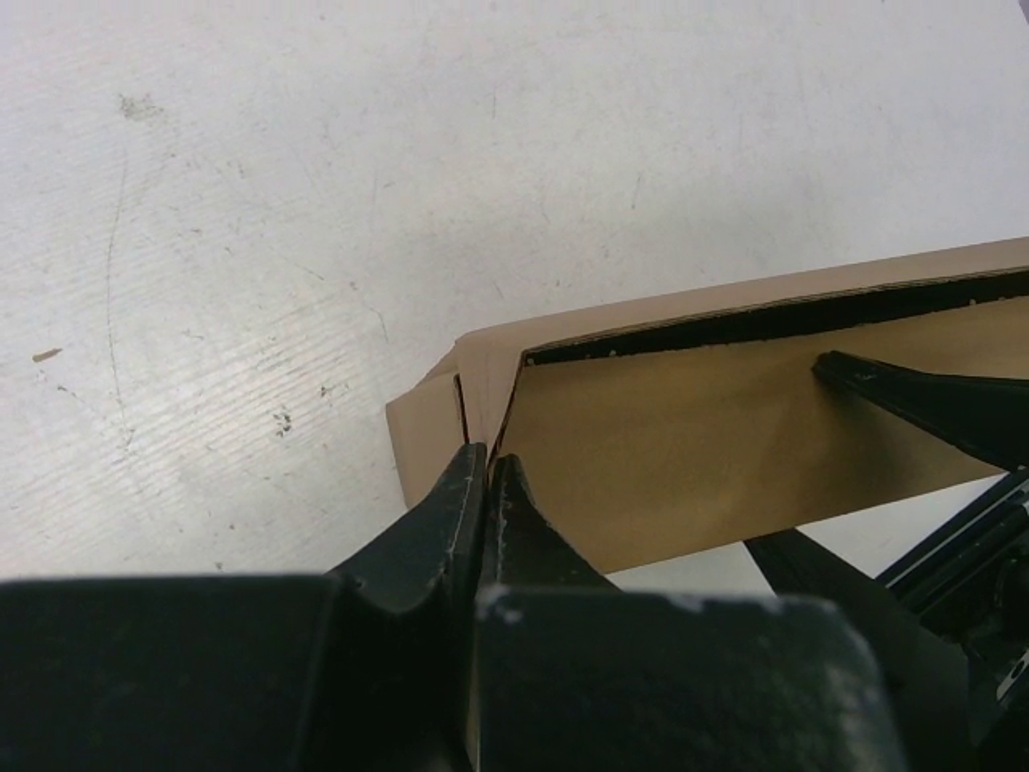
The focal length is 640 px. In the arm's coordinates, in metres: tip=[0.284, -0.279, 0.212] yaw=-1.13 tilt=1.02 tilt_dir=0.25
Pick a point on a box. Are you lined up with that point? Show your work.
Box: at (672, 427)
Where the gripper would land if lowered straight down: (402, 462)
Gap right in the picture ≈ 0.063 m
Gap up in the picture ≈ 0.012 m
Picture right, in the arm's axes = (cos(yaw), sin(yaw)) = (cos(-1.13), sin(-1.13)) = (0.427, -0.904)
Picture up, in the arm's axes = (-sin(yaw), cos(yaw)) = (0.904, 0.427)
Move = gap right · picture right + gap up · picture up = 0.063 · (0.427, -0.904) + 0.012 · (0.904, 0.427) = (0.038, -0.052) m
New position = tip + move = (0.284, -0.279) + (0.038, -0.052) = (0.322, -0.331) m
Length of the move = √(0.038² + (-0.052)²) = 0.064 m
Lined up (within 0.02 m)? 0.064 ≥ 0.02, so no
